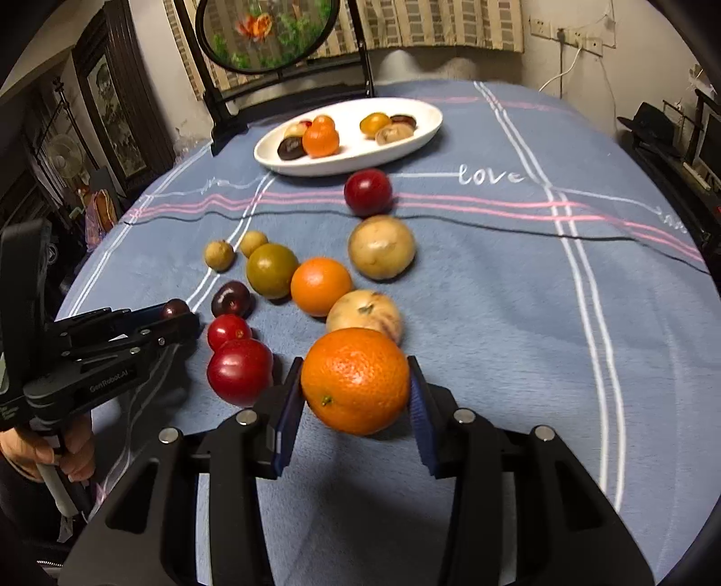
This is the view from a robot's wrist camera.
the orange at (356,381) distance to camera:
9.3 cm
the surface at (405,146) camera distance:
25.1 cm
the surface at (556,154) distance from viewpoint:
23.9 cm
sensor-to-surface at (344,333) distance:
10.7 cm
sensor-to-surface at (301,235) distance:
23.6 cm
the surface at (332,514) depth value:
10.4 cm
the surface at (183,115) vs the surface at (335,368) closest:
The surface at (335,368)
point-to-point distance the surface at (344,333)–the surface at (183,115):
174.9 cm
